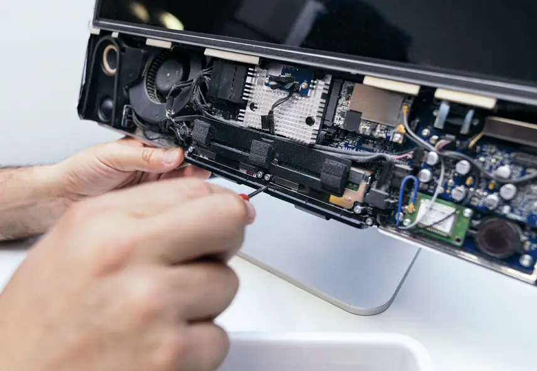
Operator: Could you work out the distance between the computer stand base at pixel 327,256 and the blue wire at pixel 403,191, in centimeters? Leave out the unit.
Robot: 13.7
